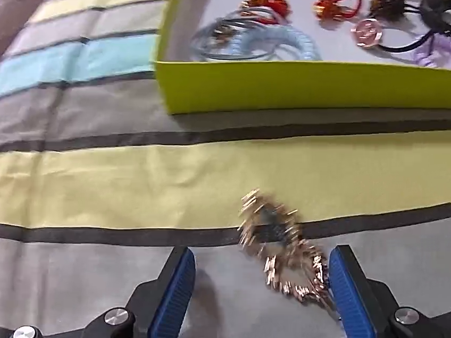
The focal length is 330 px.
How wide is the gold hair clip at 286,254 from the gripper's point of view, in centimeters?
2.2 centimeters

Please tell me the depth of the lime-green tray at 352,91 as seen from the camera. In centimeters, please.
15.9 centimeters

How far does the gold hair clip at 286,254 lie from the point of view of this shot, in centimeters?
12.9 centimeters

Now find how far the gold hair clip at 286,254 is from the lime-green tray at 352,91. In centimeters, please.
8.7 centimeters

